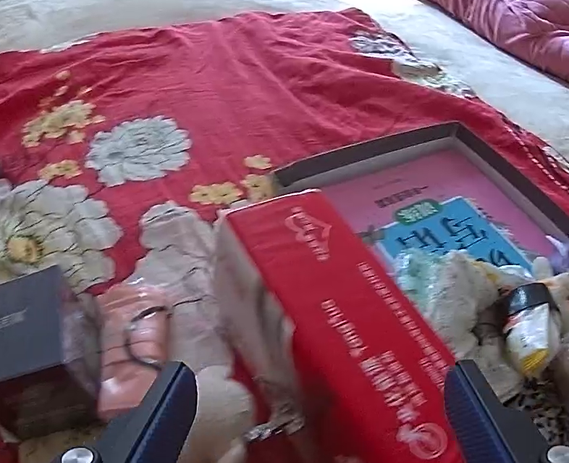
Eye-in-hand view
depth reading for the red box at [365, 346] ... 19.6 centimetres
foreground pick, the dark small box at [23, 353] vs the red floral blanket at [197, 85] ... the dark small box
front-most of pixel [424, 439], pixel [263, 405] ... pixel [424, 439]
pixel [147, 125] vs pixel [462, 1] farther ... pixel [462, 1]
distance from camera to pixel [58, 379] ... 20.8 centimetres
